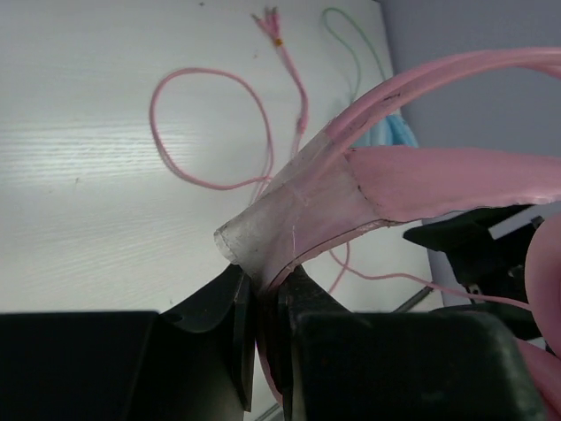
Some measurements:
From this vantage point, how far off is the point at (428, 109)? 0.816 m.
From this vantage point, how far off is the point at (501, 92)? 0.708 m.
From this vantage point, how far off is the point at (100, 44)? 0.376 m.
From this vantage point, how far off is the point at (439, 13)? 0.762 m.
